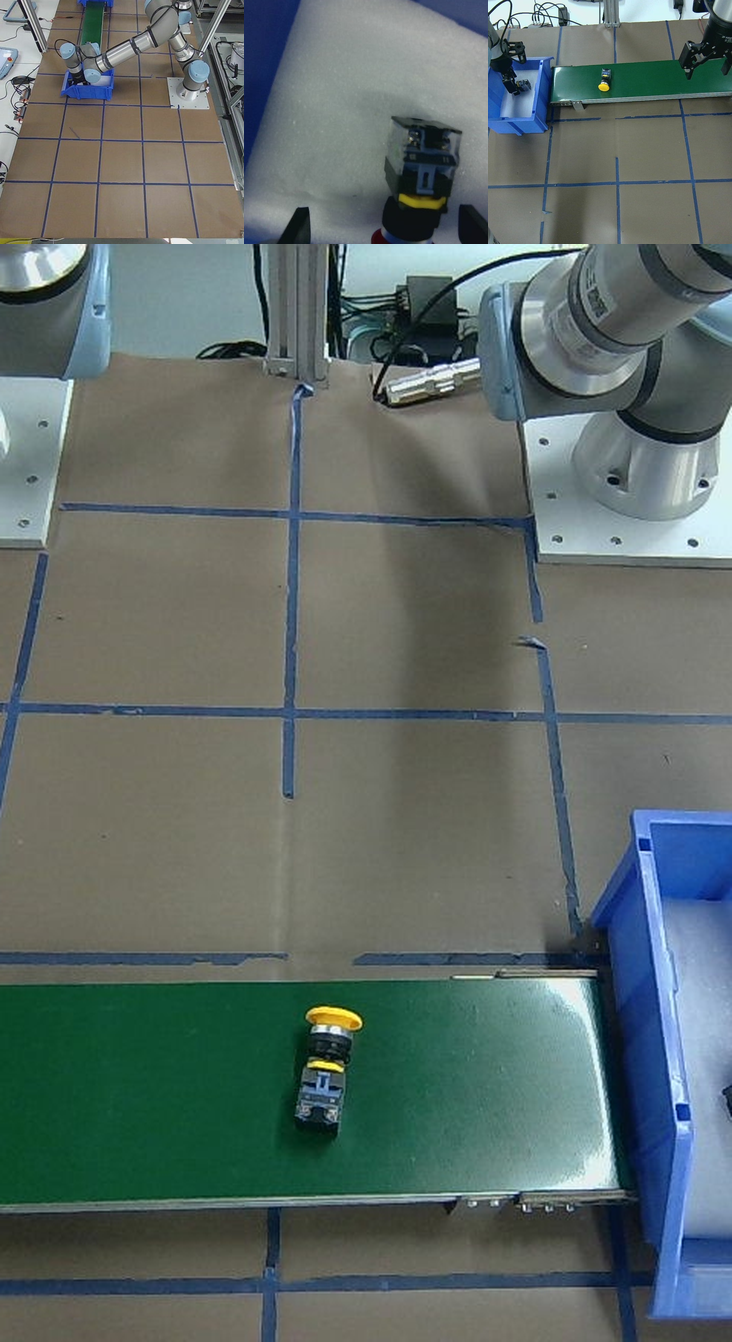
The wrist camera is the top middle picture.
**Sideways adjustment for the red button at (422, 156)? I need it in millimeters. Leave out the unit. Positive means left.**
-17

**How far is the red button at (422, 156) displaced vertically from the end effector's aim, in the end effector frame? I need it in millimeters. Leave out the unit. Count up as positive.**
+47

